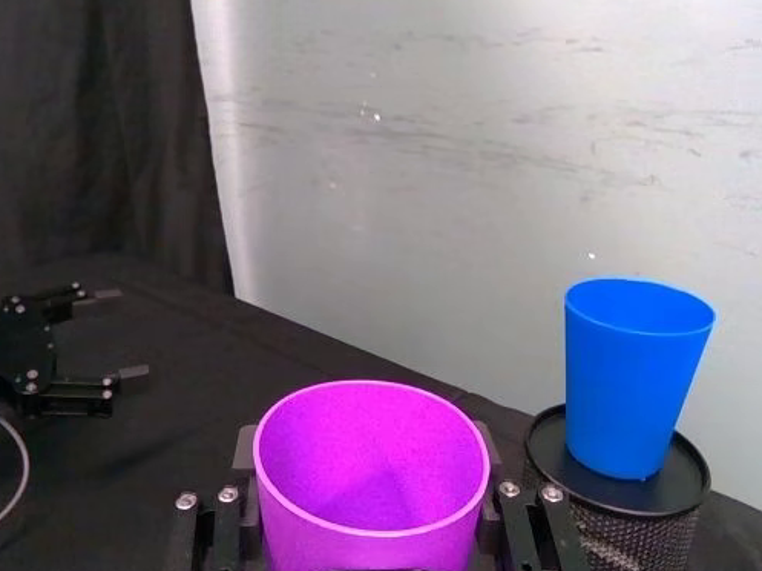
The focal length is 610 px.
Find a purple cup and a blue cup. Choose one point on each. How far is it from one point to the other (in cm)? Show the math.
Purple cup: at (373, 468), depth ≈ 16.5 cm
Blue cup: at (621, 412), depth ≈ 26.7 cm
Difference in the image plane ≈ 12.1 cm
Depth difference = 26.7 - 16.5 = 10.2 cm
Straight-line distance = sqrt(difference in the image plane^2 + depth difference^2) = sqrt(12.1^2 + 10.2^2) = 15.8 cm
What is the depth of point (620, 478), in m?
0.28
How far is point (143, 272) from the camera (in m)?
0.81
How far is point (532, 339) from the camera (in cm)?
80.3
